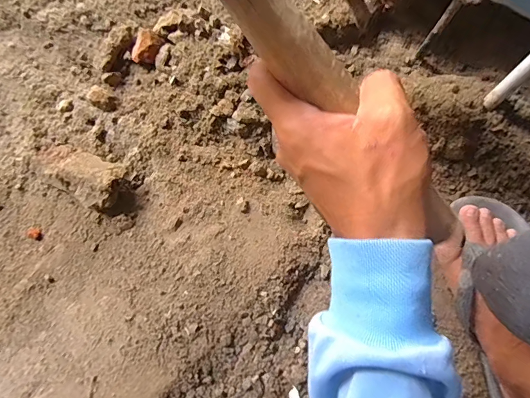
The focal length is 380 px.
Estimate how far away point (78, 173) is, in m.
0.435
